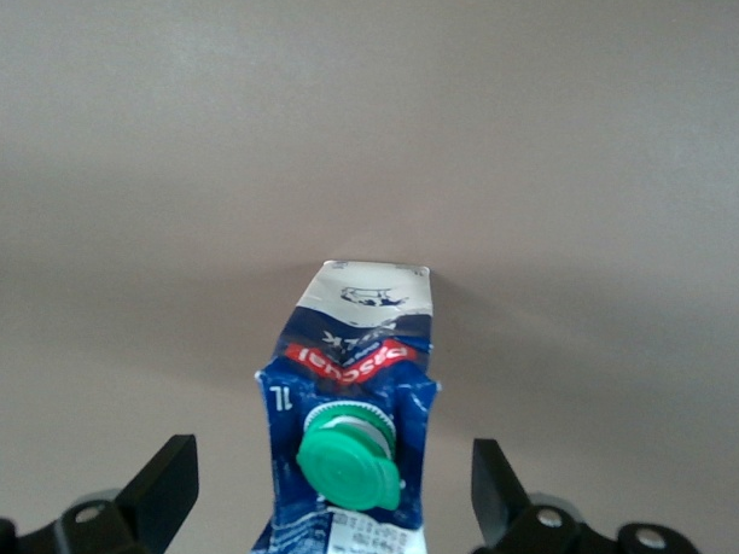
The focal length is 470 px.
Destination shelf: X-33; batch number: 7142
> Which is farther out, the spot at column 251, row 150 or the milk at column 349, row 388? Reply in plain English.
From the camera's viewpoint, the farther of the spot at column 251, row 150 and the milk at column 349, row 388 is the spot at column 251, row 150.
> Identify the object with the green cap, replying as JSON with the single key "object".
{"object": "drink carton"}
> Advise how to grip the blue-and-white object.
Hold its sides gently, without squeezing.
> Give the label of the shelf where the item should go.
X-33
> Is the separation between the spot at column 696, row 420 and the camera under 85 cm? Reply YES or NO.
YES
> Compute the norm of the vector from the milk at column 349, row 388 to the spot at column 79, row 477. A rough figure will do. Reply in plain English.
The segment joining the milk at column 349, row 388 and the spot at column 79, row 477 has a length of 37 cm.
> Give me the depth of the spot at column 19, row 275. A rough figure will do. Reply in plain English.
The spot at column 19, row 275 lies at roughly 36 cm from the camera.
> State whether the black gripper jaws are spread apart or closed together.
The gripper jaws are spread apart.
